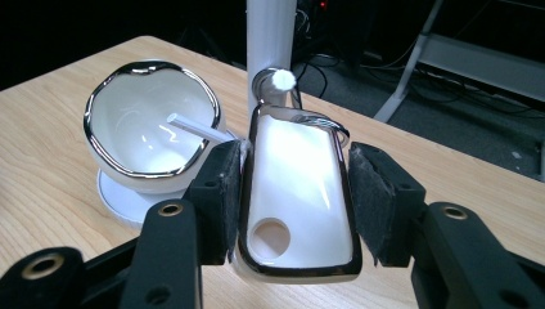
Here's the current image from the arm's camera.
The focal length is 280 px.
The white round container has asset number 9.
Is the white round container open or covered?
It's open at the top.
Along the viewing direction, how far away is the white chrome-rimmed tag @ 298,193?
Measured from the camera, the white chrome-rimmed tag @ 298,193 is 0.084 m away.
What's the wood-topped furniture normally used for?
Holding things or working on
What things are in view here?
A white bowl-like container with a shiny rim, a flat white piece with a chrome edge, a white pole, a wooden table, black gripper fingers and some cables.
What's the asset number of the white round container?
Its asset number is 9.
